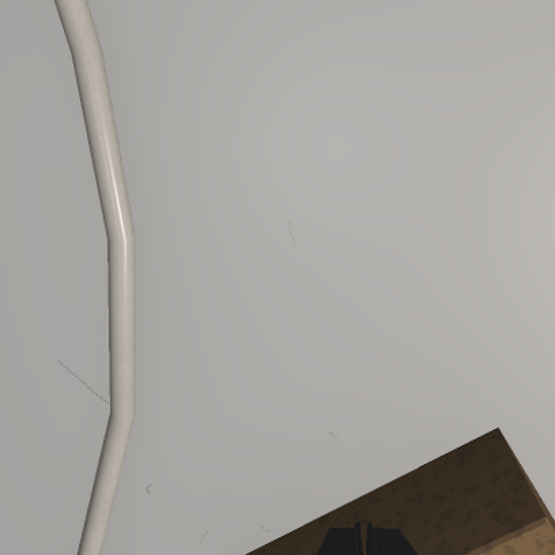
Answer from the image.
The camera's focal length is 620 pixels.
<question>What is the distance between the spot at column 38, row 159 and the box at column 464, row 547, measured point to point? Use mm.</question>
<answer>~120 mm</answer>
<question>Checking: how far is the box at column 464, row 547 from my camera right now? Use mm.</question>
<answer>~126 mm</answer>
<question>Camera-to-spot at column 363, row 113 range? Use mm.</question>
<answer>~128 mm</answer>
<question>Quick one: the spot at column 446, row 7 or the spot at column 245, row 406, which is farther out from the camera?</question>
<answer>the spot at column 245, row 406</answer>
<question>I want to know how far the spot at column 38, row 159 is from the camera. Use mm.</question>
<answer>~133 mm</answer>
<question>Depth estimate for the spot at column 253, row 27, please. Use mm.</question>
<answer>~123 mm</answer>
<question>Which is closest to the camera between the spot at column 539, row 34 and the spot at column 57, row 291?</question>
<answer>the spot at column 539, row 34</answer>
